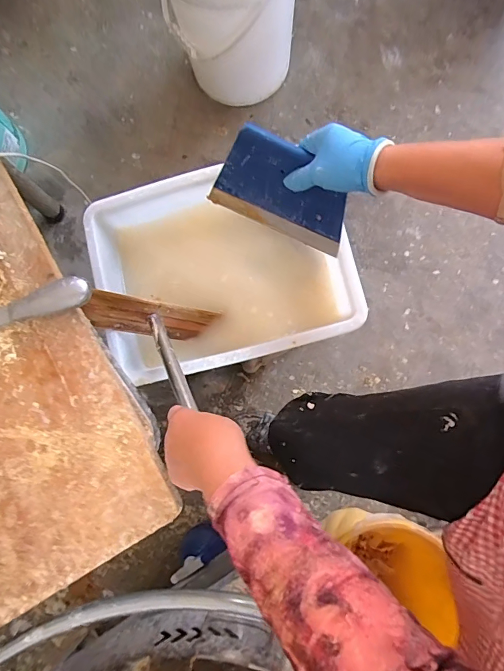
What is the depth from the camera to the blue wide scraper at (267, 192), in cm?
52.5
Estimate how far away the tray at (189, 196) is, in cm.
61.3
